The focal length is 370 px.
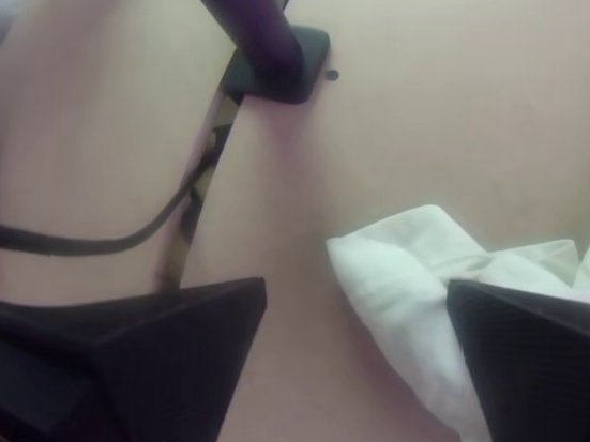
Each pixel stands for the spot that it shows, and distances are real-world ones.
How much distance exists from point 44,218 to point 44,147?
0.060m

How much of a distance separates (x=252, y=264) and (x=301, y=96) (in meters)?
0.089

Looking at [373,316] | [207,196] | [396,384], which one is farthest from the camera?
[207,196]

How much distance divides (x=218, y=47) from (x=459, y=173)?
160mm

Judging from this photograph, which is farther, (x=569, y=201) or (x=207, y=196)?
(x=207, y=196)

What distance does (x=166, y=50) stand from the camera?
22.0cm

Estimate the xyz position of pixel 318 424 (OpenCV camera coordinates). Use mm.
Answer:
(8, 104, 168)

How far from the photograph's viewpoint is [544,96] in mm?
150

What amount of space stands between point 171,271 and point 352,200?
4.27 inches

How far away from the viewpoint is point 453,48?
0.166 metres

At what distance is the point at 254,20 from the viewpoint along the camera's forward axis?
0.452ft

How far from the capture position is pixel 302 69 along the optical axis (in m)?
0.182

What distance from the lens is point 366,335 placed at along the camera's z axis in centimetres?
16.6

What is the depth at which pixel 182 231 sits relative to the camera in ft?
0.658

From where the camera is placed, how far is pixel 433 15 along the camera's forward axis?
0.561 feet

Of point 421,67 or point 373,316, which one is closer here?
point 373,316

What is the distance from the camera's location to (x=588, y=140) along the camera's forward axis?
14.1 cm

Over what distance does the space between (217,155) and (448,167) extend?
122mm

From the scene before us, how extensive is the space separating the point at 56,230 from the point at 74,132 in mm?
74

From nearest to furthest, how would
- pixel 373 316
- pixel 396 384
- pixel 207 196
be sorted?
pixel 373 316 → pixel 396 384 → pixel 207 196

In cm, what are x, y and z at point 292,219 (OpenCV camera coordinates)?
(-0.1, -0.1, 18.1)

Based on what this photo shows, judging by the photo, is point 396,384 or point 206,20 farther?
point 206,20

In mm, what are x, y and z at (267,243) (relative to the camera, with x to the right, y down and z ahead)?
(-14, 11, 184)
